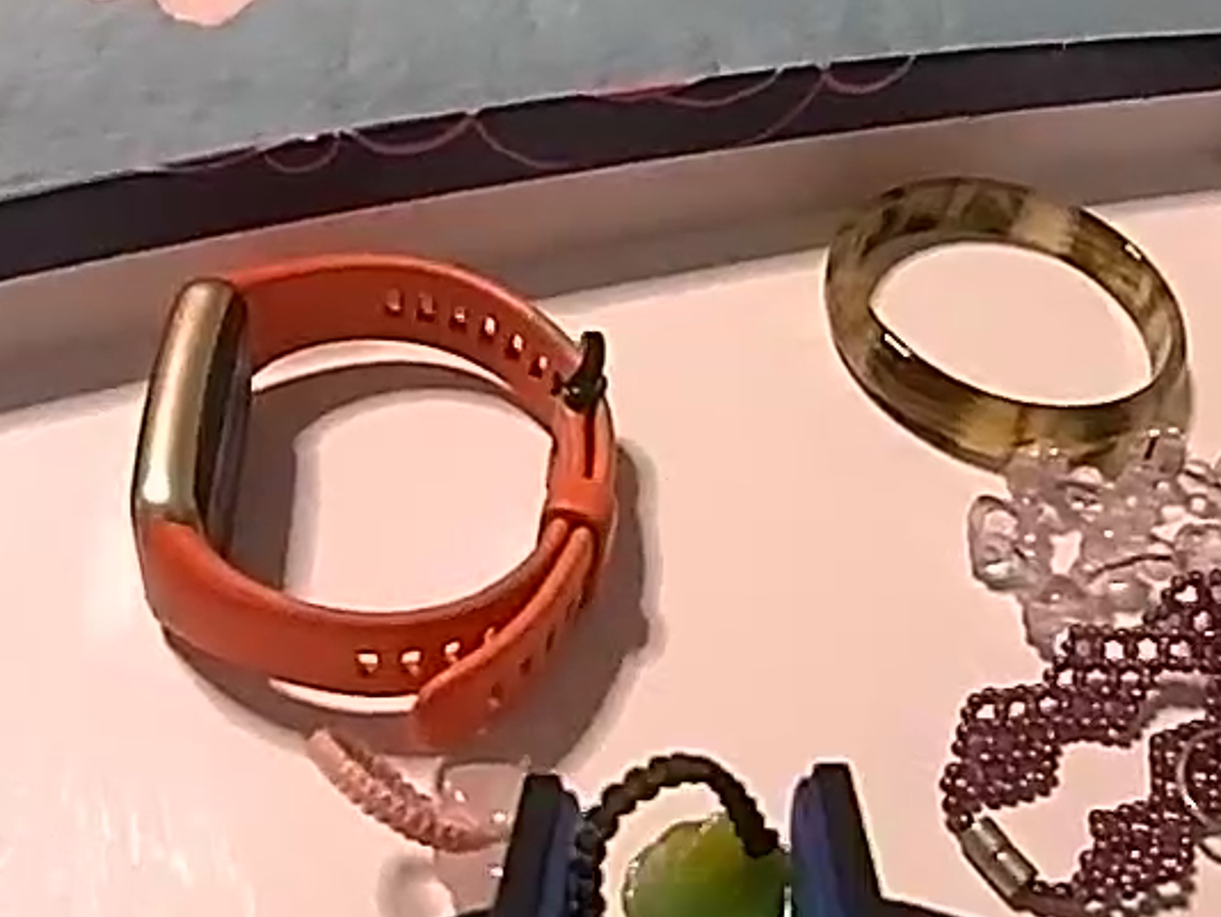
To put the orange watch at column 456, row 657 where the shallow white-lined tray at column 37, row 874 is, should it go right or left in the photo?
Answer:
left
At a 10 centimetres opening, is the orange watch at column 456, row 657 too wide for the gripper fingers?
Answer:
nope
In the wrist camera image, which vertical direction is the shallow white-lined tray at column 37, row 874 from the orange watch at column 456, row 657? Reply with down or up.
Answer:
down
